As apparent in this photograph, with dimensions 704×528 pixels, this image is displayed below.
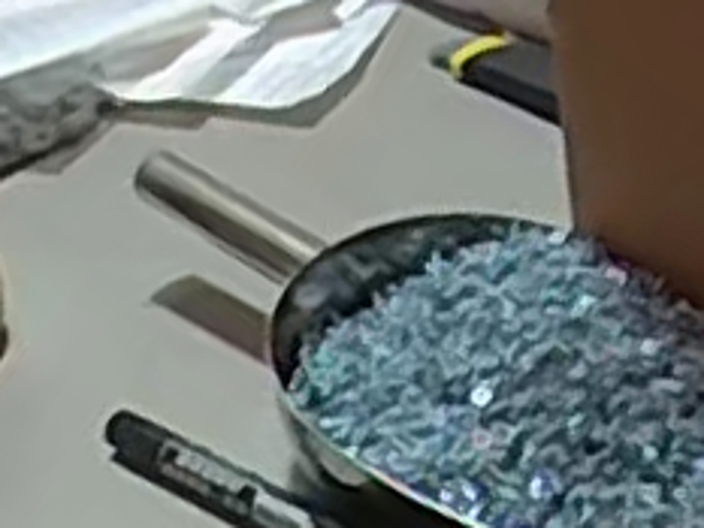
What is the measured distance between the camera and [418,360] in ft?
1.900

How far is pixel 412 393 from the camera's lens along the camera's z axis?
568mm

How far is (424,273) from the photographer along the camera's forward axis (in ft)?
2.038

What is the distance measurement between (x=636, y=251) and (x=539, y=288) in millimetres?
41

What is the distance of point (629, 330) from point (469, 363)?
5.2 cm

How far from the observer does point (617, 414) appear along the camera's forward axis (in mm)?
564

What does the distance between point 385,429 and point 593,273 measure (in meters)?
0.091

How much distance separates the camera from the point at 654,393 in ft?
1.859

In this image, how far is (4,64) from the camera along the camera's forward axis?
2.663 ft

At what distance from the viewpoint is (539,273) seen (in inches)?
23.56

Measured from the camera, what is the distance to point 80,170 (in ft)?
2.668

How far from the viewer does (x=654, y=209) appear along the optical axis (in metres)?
0.599

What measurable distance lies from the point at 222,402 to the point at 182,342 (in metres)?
0.056

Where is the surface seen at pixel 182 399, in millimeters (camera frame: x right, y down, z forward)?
(-58, 46, 629)

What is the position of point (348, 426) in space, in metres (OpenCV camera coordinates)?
(-0.001, 0.050, 0.567)

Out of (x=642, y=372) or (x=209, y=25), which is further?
(x=209, y=25)

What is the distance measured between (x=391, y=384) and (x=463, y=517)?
0.207ft

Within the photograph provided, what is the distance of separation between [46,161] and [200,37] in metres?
0.113

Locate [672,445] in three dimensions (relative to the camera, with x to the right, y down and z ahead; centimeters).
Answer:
(9.9, 5.6, 56.2)
